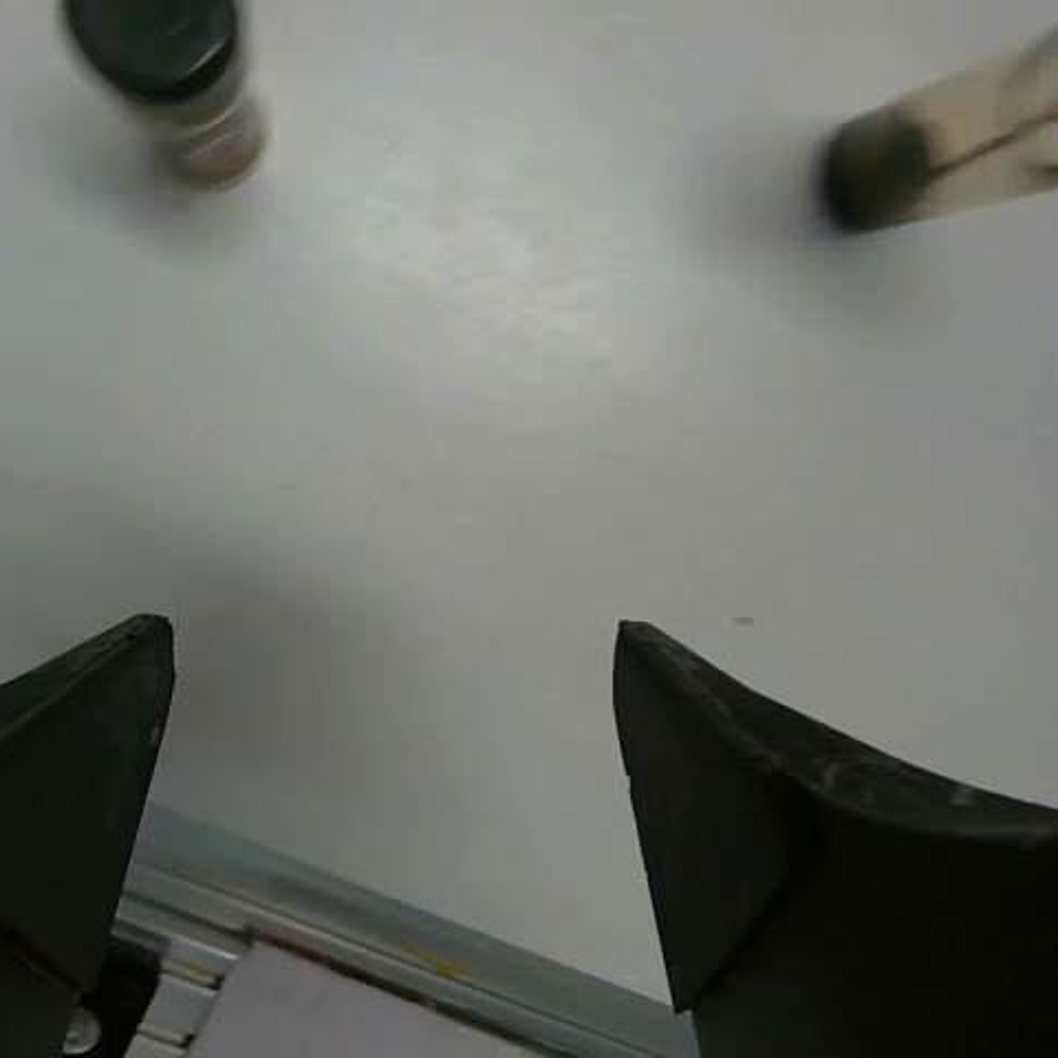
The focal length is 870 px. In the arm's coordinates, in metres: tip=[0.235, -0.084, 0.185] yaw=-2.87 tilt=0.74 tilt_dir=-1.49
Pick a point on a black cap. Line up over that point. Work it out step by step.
Black cap: pixel (159, 49)
Where the gripper would land: (329, 509)
Error right in the image ≈ -0.042 m
Error up in the image ≈ 0.118 m
Image right, in the arm's axes = (cos(yaw), sin(yaw)) = (cos(-2.87), sin(-2.87)) = (-0.963, -0.268)
Image up, in the arm's axes = (-sin(yaw), cos(yaw)) = (0.268, -0.963)
Move = error right × image right + error up × image up = -0.042 × (-0.963, -0.268) + 0.118 × (0.268, -0.963) = (0.072, -0.102) m
Goal = tip + move = (0.235, -0.084) + (0.072, -0.102) = (0.307, -0.186) m
Length of the move = √(0.072² + (-0.102)²) = 0.125 m
Lined up before the move (within 0.02 m)? 0.125 ≥ 0.02, so no
